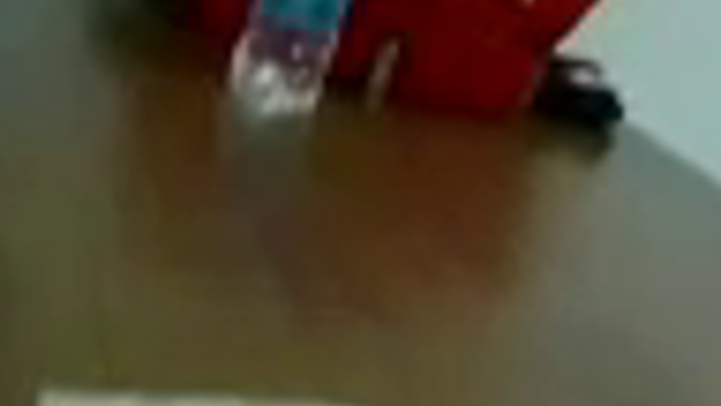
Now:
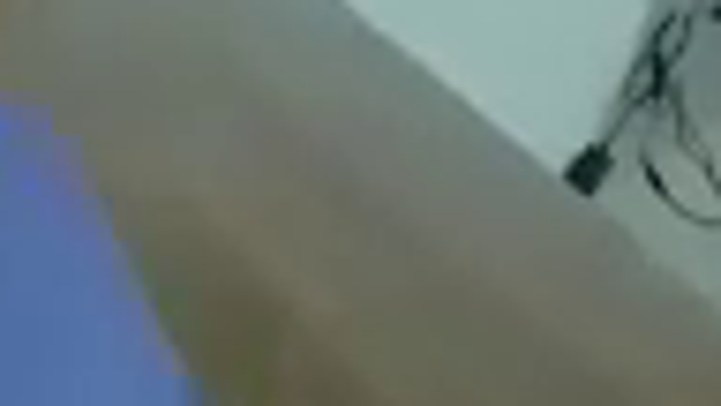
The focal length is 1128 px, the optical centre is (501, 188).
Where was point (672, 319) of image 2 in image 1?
out of view
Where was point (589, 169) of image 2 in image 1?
out of view
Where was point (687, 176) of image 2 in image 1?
out of view
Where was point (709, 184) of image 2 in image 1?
out of view
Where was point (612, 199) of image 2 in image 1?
out of view
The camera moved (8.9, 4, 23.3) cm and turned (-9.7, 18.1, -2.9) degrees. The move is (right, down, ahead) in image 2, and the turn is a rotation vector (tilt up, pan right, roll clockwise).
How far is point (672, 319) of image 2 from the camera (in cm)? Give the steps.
Match in image 1: out of view, so can't triangulate
Depth ≈ 36.7 cm
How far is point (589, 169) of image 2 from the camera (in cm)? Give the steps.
Match in image 1: out of view, so can't triangulate
Depth ≈ 169.1 cm
